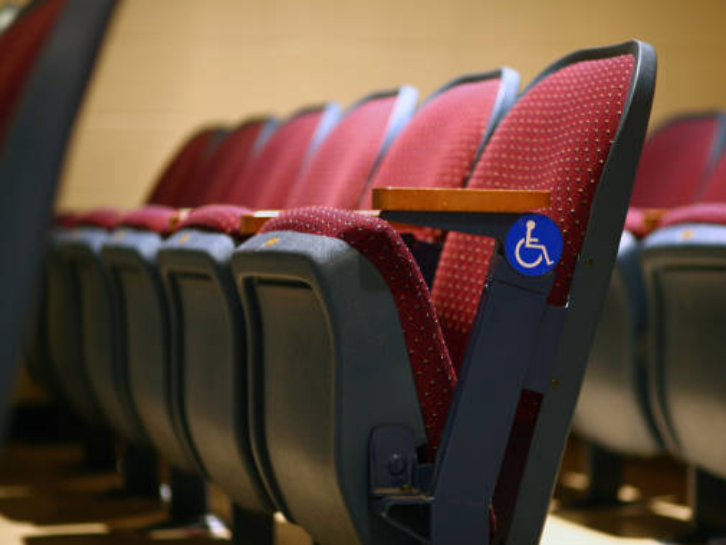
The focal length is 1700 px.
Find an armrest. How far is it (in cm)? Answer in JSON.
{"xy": [457, 207], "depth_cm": 201.4}
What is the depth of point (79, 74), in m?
1.305
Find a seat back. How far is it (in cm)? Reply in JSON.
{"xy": [588, 227], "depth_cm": 208.8}
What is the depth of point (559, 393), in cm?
211.0
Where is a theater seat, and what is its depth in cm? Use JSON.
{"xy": [224, 319], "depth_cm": 252.0}
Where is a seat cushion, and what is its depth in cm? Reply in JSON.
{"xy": [404, 299], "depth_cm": 207.8}
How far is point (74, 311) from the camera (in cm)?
348.7
